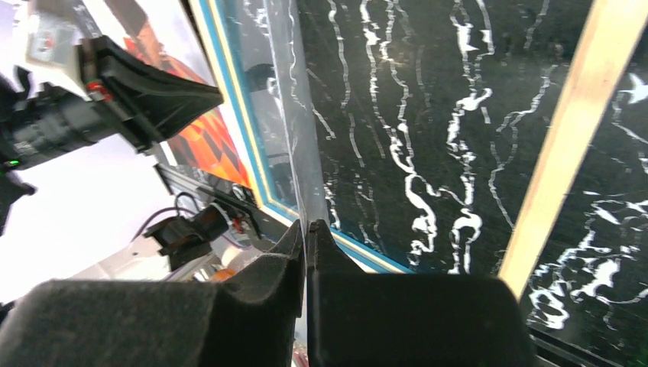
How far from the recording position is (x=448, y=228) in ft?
0.925

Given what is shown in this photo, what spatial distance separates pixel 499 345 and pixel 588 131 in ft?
0.568

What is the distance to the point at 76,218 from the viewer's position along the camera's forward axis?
738mm

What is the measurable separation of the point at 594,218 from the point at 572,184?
0.084 ft

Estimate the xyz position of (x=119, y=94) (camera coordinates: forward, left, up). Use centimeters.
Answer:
(29.7, 18.5, 8.4)

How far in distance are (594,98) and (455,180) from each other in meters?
0.110

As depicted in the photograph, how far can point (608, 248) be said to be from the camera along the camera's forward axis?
201mm

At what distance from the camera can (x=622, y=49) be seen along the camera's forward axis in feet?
0.436

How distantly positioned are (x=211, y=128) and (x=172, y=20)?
5.76 inches

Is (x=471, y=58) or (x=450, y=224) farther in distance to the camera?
(x=450, y=224)

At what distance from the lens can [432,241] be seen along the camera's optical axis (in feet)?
1.002

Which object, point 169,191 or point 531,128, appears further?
point 169,191

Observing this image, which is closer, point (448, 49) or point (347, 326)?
point (347, 326)

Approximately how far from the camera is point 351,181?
0.337 m

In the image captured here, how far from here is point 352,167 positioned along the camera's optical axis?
1.061ft

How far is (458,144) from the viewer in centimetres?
23.1

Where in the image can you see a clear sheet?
(294, 115)

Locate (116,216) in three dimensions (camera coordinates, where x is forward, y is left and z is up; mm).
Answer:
(798, 506, -72)
